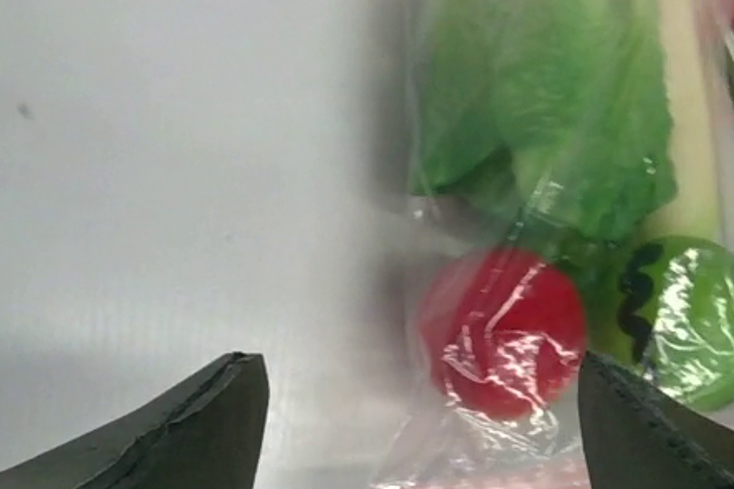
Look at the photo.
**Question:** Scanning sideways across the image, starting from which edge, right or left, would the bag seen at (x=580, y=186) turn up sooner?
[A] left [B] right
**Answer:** [B]

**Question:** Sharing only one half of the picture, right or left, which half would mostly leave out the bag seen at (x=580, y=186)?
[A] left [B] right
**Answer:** [A]

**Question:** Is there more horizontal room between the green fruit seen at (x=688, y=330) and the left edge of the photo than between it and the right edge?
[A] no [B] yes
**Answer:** [B]

